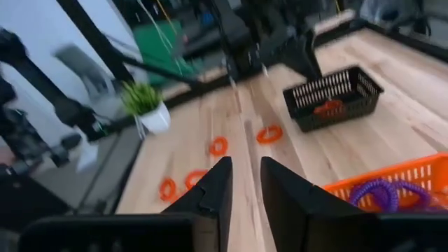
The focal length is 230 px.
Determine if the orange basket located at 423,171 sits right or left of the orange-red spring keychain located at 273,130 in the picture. Right
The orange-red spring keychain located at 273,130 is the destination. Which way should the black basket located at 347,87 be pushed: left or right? Left
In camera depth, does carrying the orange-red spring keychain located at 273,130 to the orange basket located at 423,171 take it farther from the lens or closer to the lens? Closer
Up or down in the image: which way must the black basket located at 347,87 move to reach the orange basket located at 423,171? Down
